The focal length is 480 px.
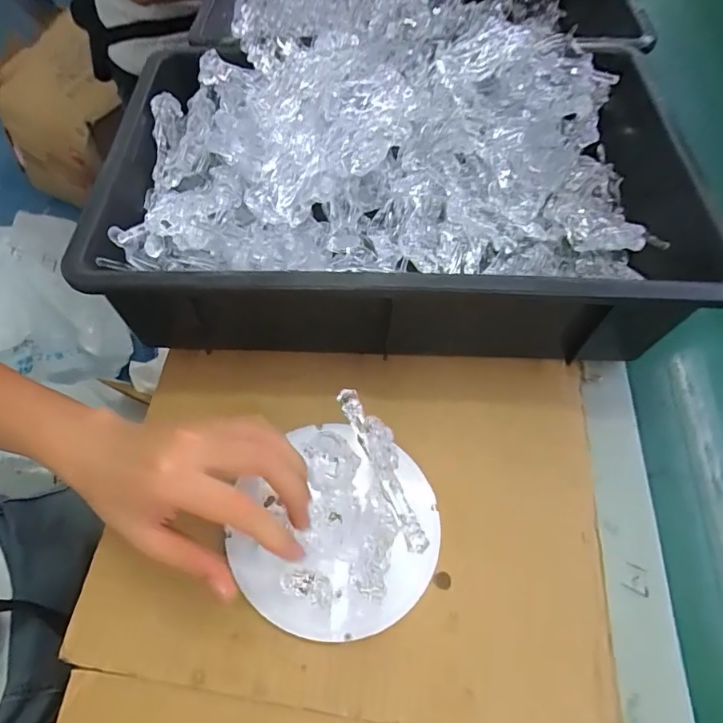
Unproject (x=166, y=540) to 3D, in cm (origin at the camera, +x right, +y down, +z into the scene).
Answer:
(-9.7, 8.9, 22.2)

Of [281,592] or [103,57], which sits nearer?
[281,592]

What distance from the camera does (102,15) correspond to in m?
0.793

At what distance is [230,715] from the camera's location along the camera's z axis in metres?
0.239

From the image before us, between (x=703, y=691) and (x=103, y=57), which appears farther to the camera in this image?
(x=103, y=57)

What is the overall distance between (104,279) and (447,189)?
0.263 meters

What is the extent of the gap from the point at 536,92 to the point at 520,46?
3.5cm

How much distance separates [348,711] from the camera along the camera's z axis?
0.802ft

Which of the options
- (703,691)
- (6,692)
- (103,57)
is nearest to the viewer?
(703,691)

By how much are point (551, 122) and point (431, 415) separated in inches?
9.19

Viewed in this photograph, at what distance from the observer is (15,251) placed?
1077 mm

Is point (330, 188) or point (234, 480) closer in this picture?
point (234, 480)

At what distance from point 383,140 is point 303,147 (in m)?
0.064

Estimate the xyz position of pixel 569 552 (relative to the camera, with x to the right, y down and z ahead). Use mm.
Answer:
(130, 122, 309)

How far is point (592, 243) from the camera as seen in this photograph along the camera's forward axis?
0.374m

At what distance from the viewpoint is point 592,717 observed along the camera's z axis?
0.256 metres

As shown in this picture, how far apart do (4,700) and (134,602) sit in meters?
0.181

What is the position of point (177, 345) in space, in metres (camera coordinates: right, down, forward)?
(-0.140, -0.011, 0.349)

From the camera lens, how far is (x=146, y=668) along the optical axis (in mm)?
247

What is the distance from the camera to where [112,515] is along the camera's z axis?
229 mm

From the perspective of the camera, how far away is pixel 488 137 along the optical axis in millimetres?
399

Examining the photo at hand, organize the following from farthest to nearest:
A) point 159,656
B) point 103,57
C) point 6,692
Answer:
point 103,57 > point 6,692 > point 159,656

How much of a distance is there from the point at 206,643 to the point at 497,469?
21.4cm
